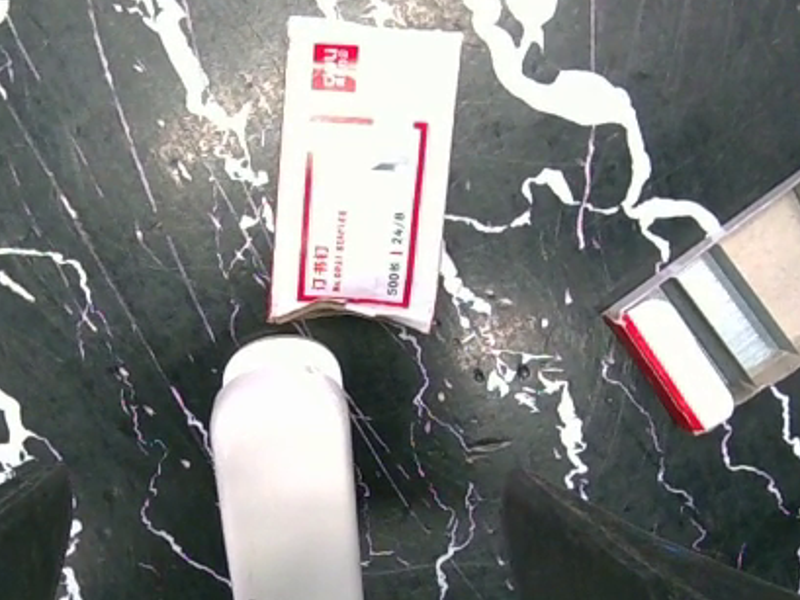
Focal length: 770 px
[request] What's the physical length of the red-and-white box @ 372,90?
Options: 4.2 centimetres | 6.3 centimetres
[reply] 6.3 centimetres
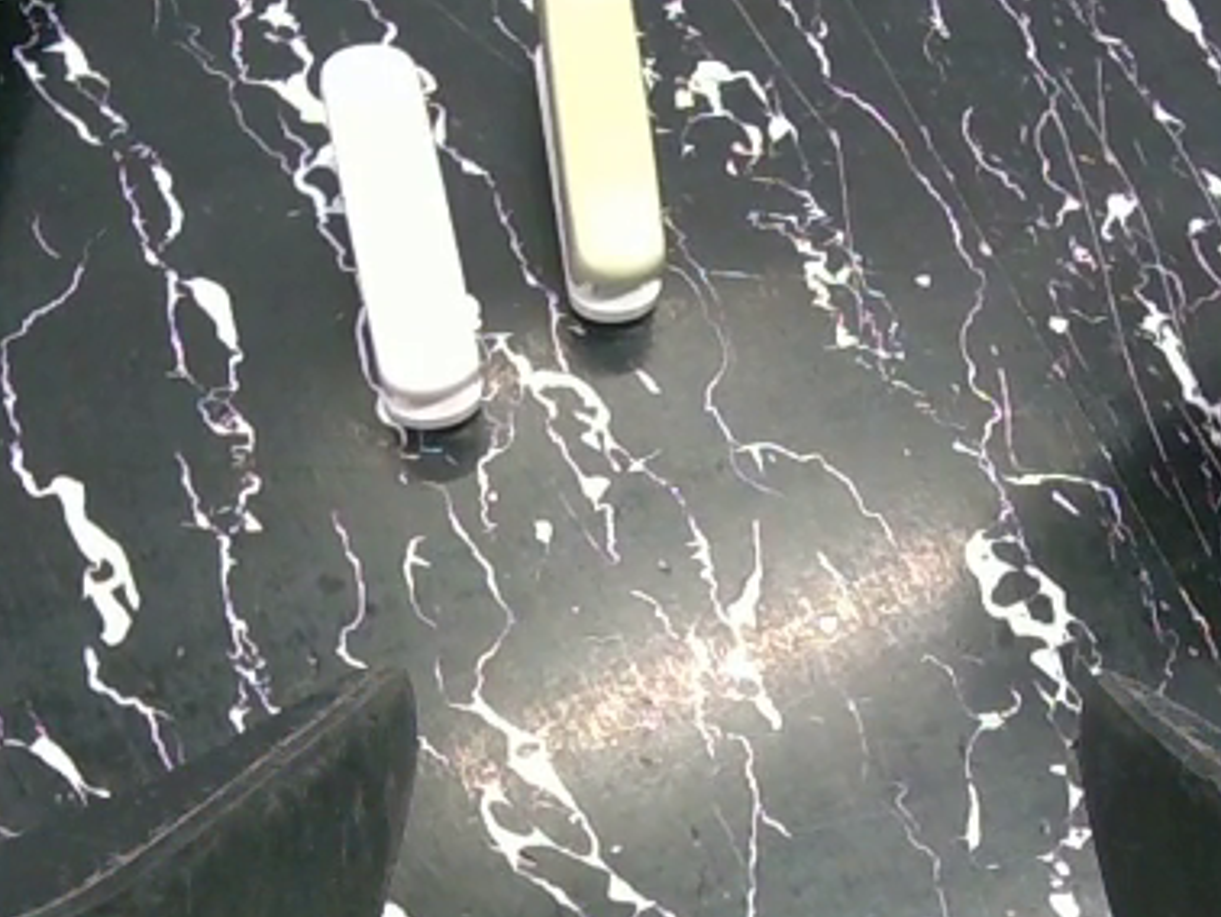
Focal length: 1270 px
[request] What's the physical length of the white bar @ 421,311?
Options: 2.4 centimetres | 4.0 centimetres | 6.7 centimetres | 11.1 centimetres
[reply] 11.1 centimetres
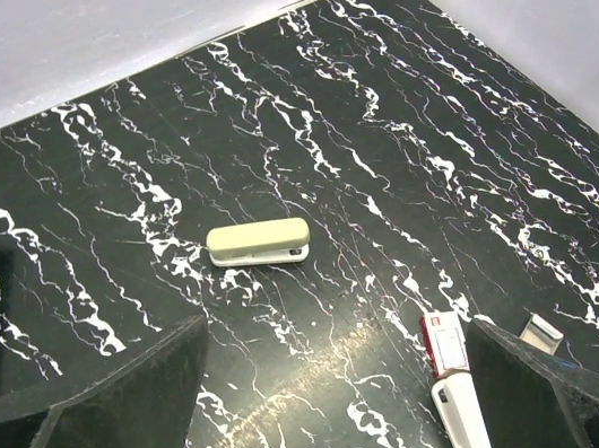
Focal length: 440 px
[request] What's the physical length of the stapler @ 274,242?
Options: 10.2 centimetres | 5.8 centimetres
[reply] 10.2 centimetres
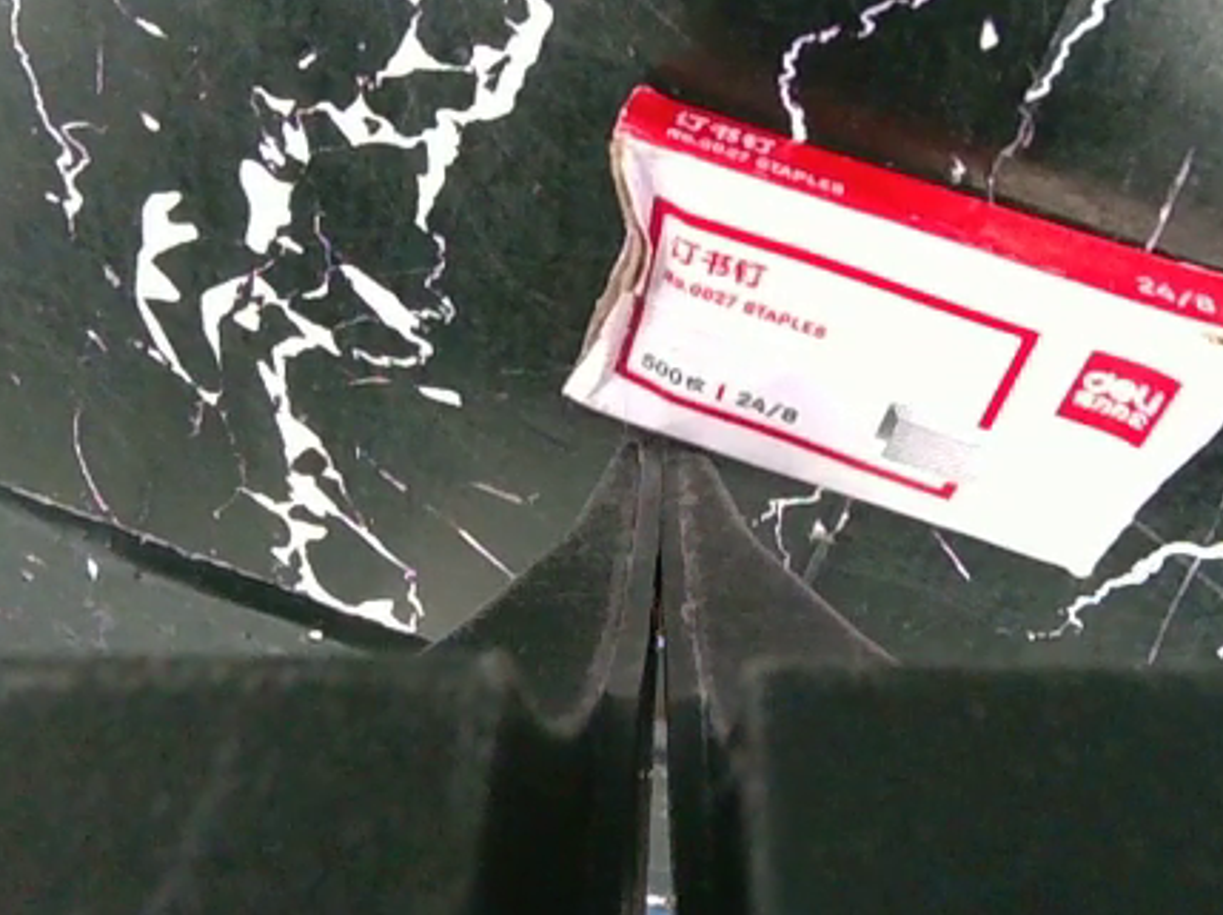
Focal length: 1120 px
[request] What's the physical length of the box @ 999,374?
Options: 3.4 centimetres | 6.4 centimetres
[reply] 6.4 centimetres
